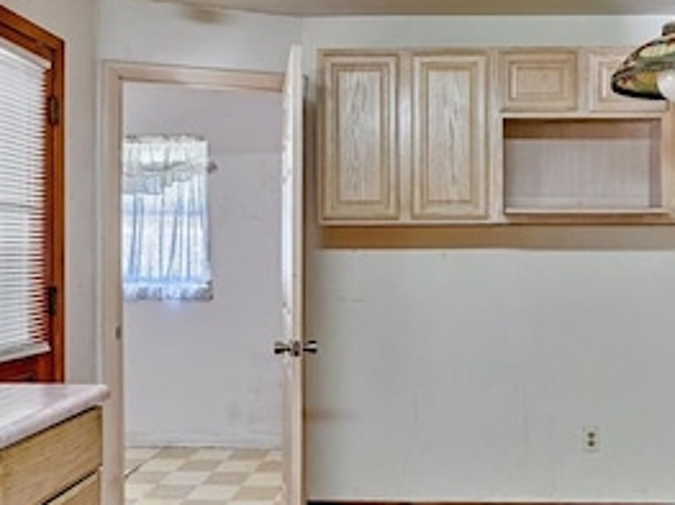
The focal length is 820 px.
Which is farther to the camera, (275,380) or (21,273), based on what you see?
(275,380)

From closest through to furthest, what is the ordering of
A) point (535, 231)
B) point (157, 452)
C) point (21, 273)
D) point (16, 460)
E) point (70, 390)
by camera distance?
point (16, 460) < point (70, 390) < point (21, 273) < point (535, 231) < point (157, 452)

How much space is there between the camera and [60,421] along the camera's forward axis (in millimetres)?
1993

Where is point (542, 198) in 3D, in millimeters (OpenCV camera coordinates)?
(984, -257, 3807)

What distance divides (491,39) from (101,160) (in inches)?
72.7

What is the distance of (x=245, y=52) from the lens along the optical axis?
12.7 ft

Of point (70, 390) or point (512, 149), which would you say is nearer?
point (70, 390)

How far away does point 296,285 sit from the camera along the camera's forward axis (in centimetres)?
314

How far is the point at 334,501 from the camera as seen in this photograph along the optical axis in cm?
396

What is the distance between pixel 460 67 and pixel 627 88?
0.91m

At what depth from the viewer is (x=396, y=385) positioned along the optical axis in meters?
3.92

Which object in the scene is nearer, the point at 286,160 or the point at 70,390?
the point at 70,390

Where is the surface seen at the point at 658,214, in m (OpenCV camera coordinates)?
(1.42, -0.17, 3.48)

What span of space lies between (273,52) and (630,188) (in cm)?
181

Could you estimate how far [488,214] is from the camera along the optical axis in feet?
11.6

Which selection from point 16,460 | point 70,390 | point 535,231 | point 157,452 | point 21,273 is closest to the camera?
point 16,460

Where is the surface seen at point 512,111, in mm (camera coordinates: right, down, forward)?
(776, -622, 3540)

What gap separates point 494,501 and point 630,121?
1.92 meters

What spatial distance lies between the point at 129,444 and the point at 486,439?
2.61m

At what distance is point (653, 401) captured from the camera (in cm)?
374

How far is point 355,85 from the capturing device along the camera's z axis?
142 inches

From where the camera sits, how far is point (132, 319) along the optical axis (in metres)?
5.45

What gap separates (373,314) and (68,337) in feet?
4.41
